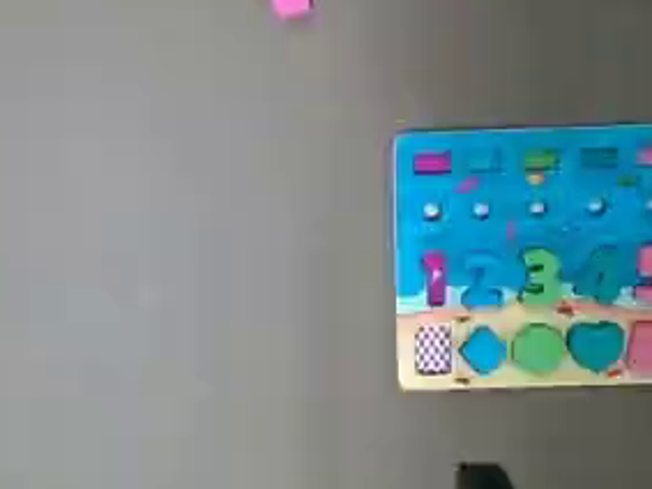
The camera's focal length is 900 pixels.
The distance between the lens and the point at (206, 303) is 61.8cm.
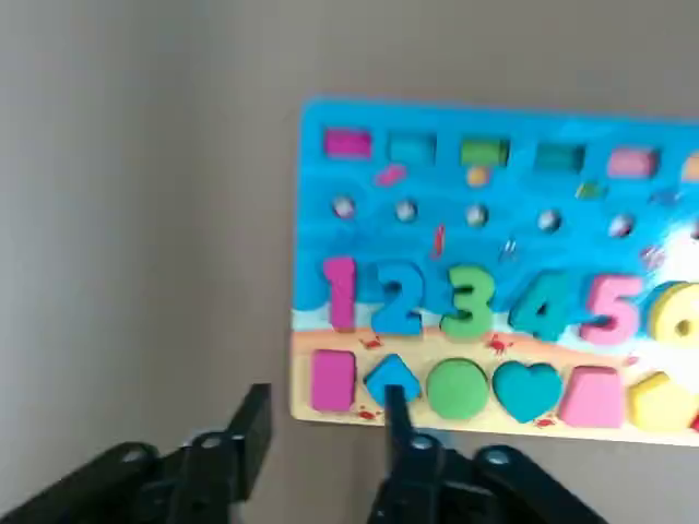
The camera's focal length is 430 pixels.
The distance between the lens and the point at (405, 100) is 22.1cm.
